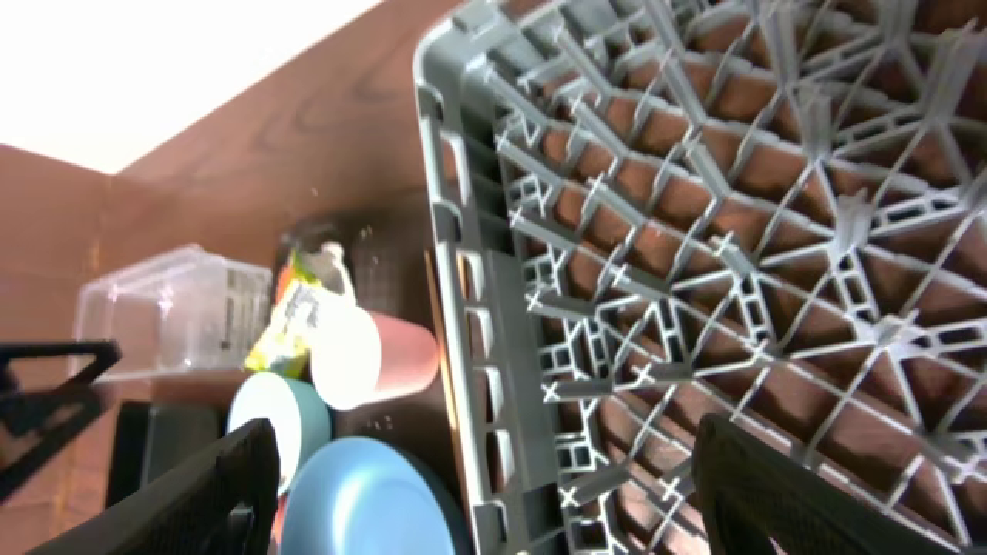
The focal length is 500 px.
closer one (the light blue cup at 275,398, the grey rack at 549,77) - The grey rack.
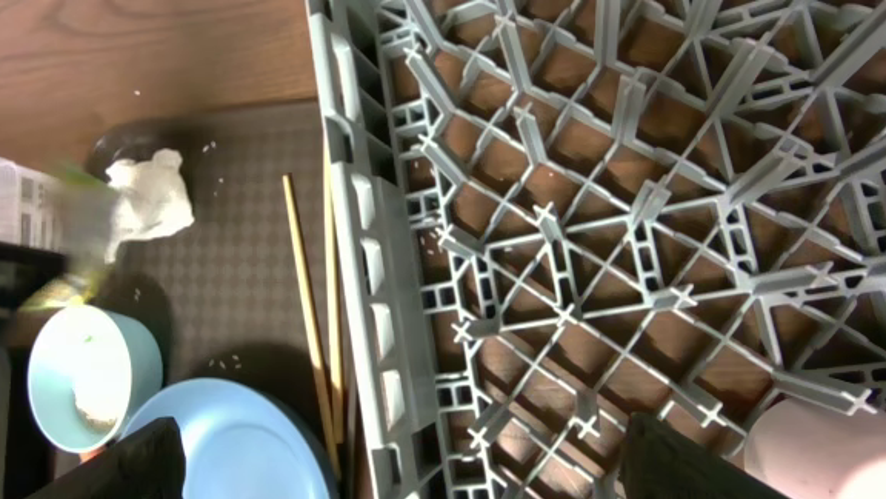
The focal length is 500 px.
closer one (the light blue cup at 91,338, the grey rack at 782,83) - The grey rack.
